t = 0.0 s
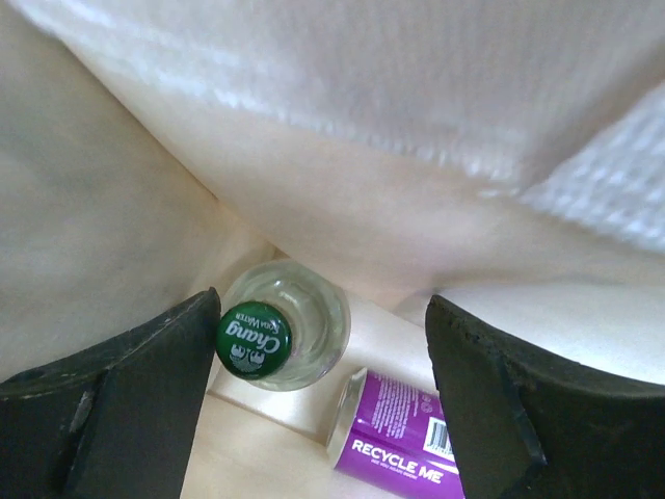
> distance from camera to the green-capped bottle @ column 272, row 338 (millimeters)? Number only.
138
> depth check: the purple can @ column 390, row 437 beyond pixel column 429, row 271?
Yes.
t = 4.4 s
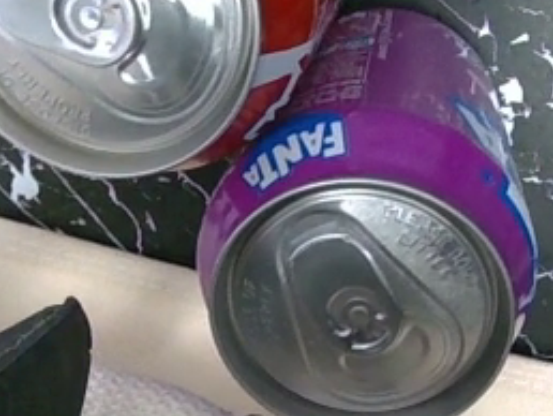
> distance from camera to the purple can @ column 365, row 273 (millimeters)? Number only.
143
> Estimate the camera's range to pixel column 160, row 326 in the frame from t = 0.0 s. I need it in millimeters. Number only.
108
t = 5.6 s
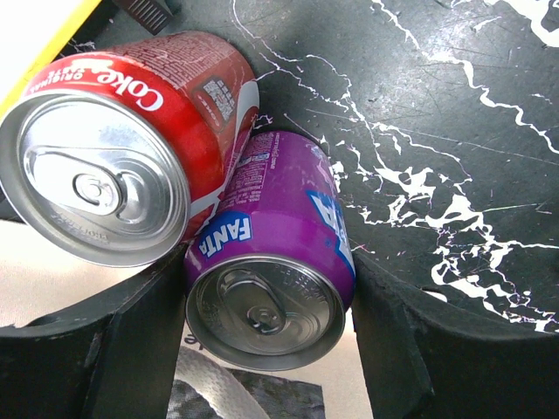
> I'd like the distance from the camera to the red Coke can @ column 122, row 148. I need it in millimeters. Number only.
88
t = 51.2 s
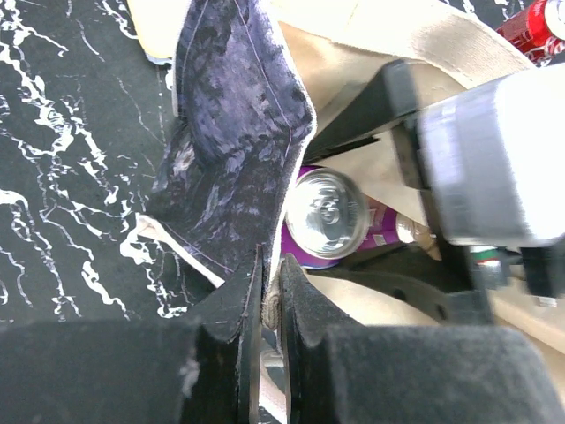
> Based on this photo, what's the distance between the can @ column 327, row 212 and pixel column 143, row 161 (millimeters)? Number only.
262
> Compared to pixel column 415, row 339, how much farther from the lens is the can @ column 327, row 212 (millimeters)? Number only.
173
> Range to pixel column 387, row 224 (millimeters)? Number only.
314
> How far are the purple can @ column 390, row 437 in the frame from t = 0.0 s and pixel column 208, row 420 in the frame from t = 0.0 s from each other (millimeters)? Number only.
113
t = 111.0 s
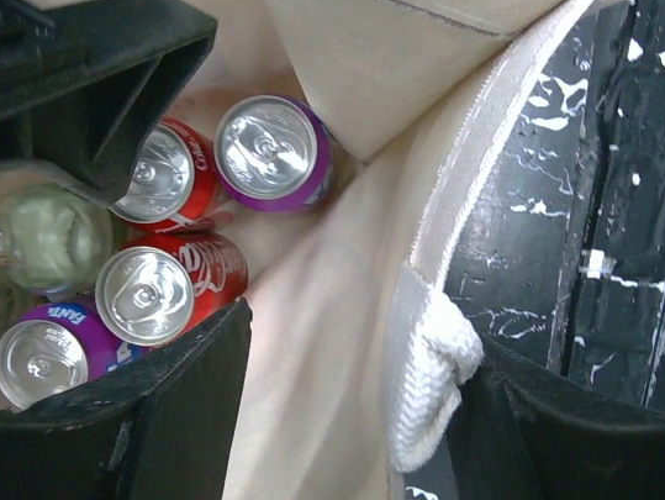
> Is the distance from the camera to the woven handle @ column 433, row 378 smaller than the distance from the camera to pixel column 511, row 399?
No.
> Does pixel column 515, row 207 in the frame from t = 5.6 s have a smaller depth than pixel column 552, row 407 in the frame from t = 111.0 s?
No.
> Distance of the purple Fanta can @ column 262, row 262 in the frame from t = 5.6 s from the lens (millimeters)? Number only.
103
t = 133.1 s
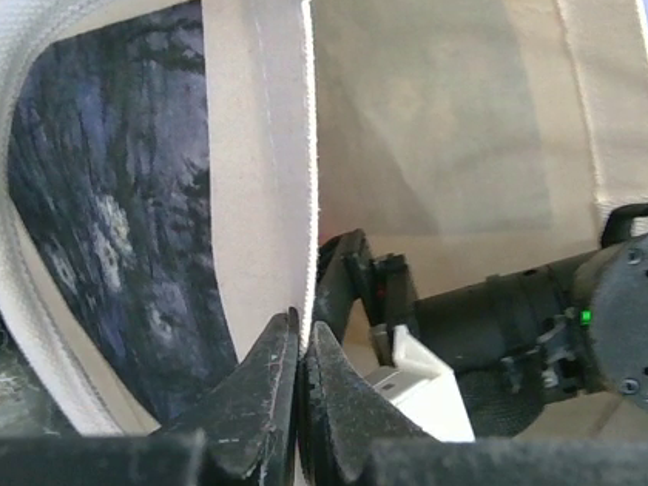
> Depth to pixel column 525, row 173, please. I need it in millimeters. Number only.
303
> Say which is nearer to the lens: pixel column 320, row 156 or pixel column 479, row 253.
pixel column 479, row 253
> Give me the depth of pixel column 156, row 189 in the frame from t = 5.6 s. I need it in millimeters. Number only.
93
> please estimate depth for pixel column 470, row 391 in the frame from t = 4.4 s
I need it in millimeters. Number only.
153
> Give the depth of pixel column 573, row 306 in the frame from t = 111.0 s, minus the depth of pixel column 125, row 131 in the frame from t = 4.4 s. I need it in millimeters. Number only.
223
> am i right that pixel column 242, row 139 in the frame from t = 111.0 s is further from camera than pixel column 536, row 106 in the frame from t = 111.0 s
No.
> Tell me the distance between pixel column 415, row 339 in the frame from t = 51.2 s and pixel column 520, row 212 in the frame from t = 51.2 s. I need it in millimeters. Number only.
68
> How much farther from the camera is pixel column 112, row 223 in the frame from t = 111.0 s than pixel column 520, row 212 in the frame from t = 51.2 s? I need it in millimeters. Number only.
201
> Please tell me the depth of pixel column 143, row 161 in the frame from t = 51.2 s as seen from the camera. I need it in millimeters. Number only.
387
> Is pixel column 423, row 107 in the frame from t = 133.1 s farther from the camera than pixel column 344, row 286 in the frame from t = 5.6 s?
Yes.
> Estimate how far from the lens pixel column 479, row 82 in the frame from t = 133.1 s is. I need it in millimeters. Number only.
299
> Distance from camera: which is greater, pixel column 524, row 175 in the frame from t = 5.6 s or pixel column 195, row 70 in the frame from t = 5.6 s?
pixel column 524, row 175 in the frame from t = 5.6 s
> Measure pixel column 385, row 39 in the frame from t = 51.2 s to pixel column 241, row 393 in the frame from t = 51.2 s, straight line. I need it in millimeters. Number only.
163
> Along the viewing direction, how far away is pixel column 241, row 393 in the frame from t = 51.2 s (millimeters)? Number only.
61
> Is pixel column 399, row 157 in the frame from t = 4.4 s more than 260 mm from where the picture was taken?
No.
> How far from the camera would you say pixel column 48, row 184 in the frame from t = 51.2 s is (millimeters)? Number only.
366
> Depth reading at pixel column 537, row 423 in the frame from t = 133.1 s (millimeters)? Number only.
263
